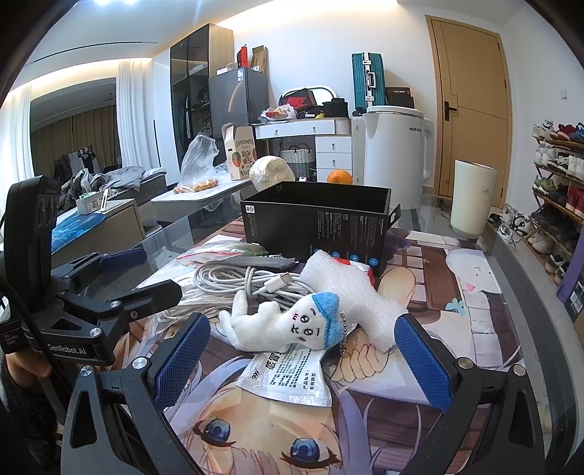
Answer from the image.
Given pixel (185, 80) and pixel (165, 200), return the one closer to the camera.
Answer:
pixel (165, 200)
Let me know the depth of pixel (325, 154). (in cm)
Answer:
194.5 cm
Work out how far pixel (172, 197) is from the camera's viewpoint. (in cm)
Answer:
111.3 cm
Depth order question: does pixel (409, 311) come after pixel (293, 161) going away from the camera?
Answer:
no
How far does pixel (342, 198) lie from the point of view of this shot, in cm?
Answer:
33.2 cm
Between pixel (325, 154) and pixel (409, 311), what's the distance, in cm?
Answer:
201.2 cm
Estimate, in the real 3D scene, the distance from pixel (165, 200) to pixel (172, 197). (in cm)
Answer:
4.6 cm
Tell me how far it is between pixel (185, 80) and pixel (342, 198). (in cm)
Answer:
313.0 cm
